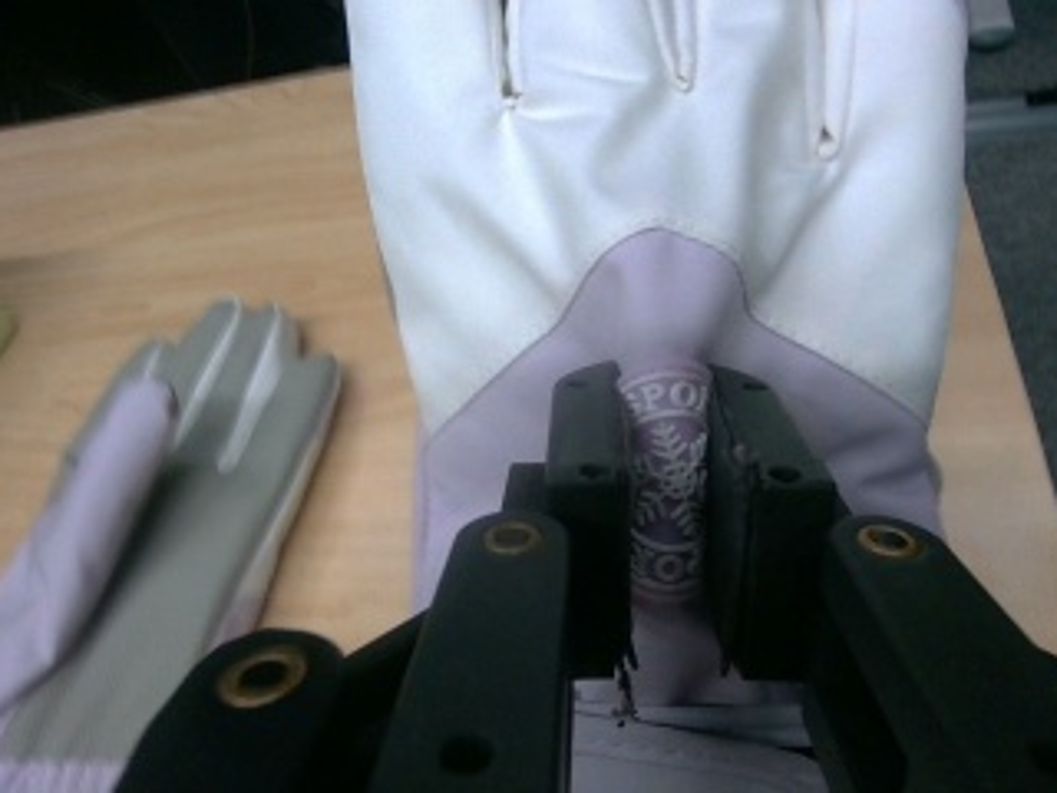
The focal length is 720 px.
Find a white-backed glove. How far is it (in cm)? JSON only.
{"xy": [662, 170], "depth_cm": 12.0}
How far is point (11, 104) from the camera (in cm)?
118.0
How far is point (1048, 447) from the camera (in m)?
0.83
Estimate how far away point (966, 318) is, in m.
0.25
